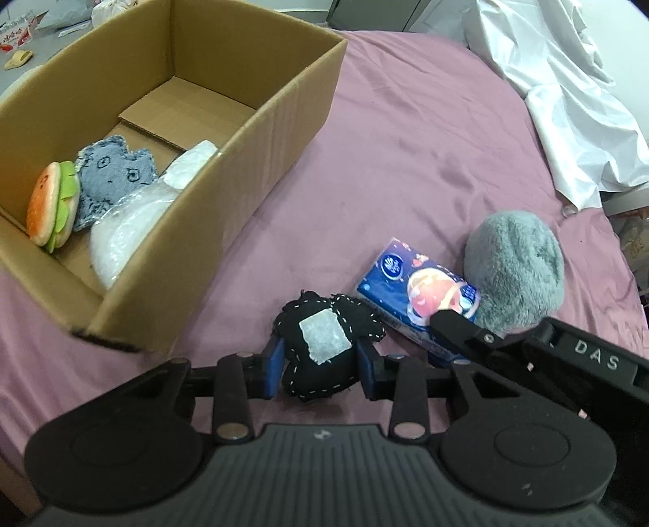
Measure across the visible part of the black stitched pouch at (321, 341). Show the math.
Physical span ≈ 5.5 cm
Opposite edges: (290, 394), (348, 296)
Span in the image = sqrt((348 - 290)^2 + (394 - 296)^2) = 114 px
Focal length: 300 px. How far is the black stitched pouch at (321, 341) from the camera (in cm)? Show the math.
Distance from the camera = focal length * physical span / span in the image = 300 * 5.5 / 114 = 14.5 cm
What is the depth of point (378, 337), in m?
0.14
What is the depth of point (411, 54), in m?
0.32
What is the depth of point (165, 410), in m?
0.06
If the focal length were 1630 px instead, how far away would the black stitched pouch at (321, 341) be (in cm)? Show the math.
Distance from the camera = focal length * physical span / span in the image = 1630 * 5.5 / 114 = 78.6 cm
